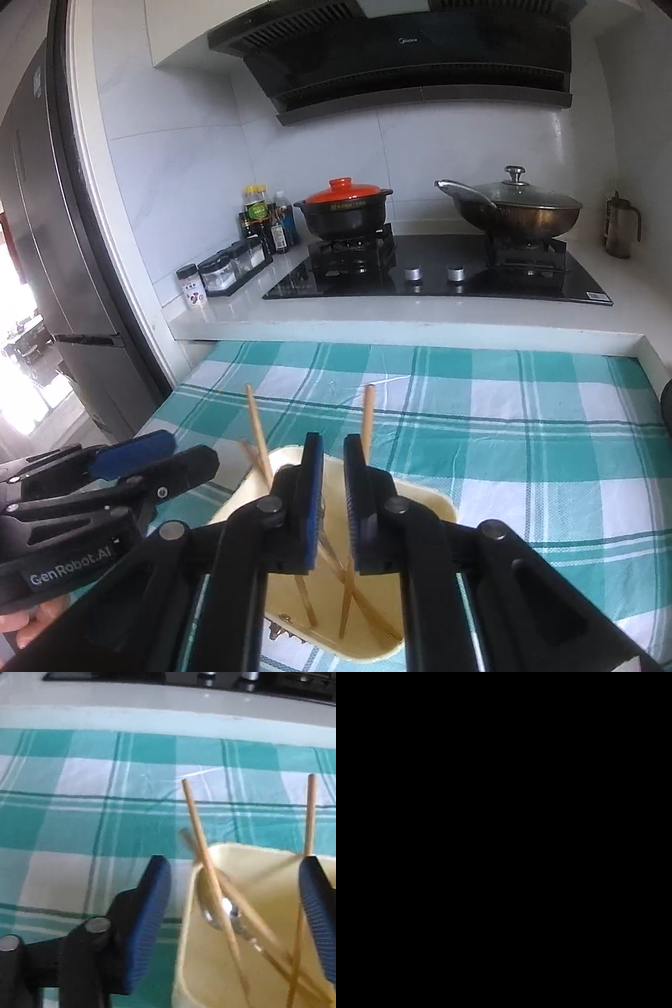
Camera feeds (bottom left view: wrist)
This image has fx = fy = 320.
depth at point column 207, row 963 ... 292mm.
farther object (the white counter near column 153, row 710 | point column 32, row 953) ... The white counter near column 153, row 710.
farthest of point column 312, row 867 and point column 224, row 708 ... Point column 224, row 708.
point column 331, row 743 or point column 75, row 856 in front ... Point column 75, row 856.
